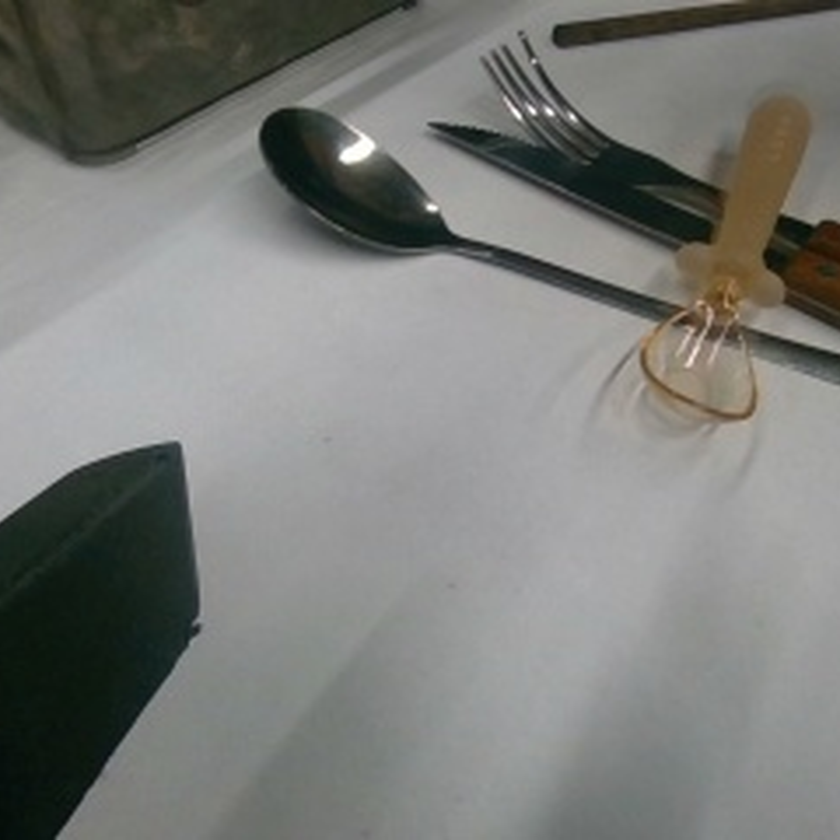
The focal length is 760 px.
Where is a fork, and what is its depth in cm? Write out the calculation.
Position in the image: (551, 117)
Edge pixels: (490, 55), (674, 202)
Apparent size = sqrt((674 - 490)^2 + (202 - 55)^2) = 236 px
Actual size ≈ 7.2 cm
Depth = focal length * actual size / apparent size = 760 * 7.2 / 236 = 23.2 cm
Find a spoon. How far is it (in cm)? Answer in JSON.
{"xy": [334, 166], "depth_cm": 18.5}
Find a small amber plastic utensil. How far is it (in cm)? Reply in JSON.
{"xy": [694, 348], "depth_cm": 18.1}
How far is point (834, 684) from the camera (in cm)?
13.5
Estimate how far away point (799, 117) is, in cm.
21.5
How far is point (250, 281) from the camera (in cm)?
18.0
